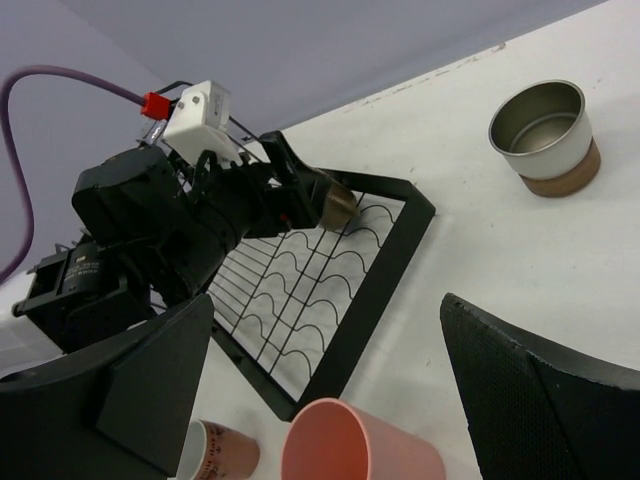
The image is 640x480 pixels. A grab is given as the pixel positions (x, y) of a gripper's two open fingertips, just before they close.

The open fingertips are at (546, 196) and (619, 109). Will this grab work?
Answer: No

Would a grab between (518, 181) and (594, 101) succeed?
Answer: Yes

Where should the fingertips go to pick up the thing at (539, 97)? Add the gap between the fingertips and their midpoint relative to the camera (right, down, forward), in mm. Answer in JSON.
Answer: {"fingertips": [[495, 163], [598, 109]], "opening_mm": 90, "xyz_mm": [195, -98, 353]}

